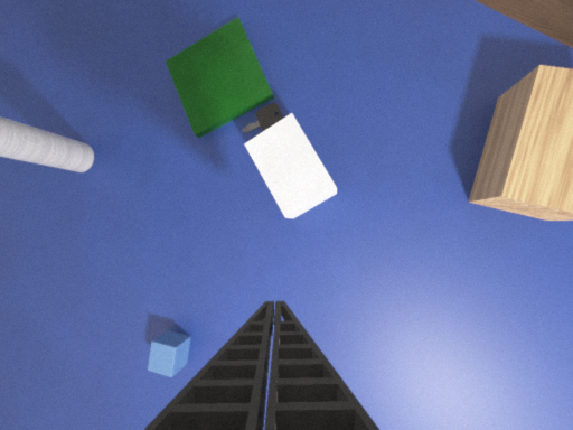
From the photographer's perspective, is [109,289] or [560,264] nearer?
[560,264]

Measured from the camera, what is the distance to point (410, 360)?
222mm

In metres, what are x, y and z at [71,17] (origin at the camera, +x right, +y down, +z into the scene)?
(-0.258, -0.236, 0.310)

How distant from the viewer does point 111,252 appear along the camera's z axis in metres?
0.286

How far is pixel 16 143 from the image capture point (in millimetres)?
225

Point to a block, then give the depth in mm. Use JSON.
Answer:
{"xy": [291, 167], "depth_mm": 211}

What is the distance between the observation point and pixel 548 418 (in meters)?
0.201

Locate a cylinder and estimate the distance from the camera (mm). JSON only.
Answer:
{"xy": [43, 147], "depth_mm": 244}

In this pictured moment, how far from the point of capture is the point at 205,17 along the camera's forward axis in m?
0.274

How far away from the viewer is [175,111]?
0.908 ft

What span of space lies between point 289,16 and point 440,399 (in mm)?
374

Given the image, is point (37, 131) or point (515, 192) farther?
point (37, 131)

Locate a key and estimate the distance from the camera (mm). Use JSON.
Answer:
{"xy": [265, 118], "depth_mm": 252}

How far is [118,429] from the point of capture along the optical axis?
277 millimetres

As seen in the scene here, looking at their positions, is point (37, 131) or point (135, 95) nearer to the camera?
point (37, 131)

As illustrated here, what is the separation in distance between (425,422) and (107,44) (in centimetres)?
49.9

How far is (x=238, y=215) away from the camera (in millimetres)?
258

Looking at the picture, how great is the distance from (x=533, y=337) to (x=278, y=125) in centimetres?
26.6

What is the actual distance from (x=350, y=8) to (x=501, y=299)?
0.948ft

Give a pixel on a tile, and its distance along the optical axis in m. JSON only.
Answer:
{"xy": [218, 78], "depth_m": 0.258}

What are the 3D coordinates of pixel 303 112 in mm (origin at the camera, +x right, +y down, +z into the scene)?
(17, -99, 249)
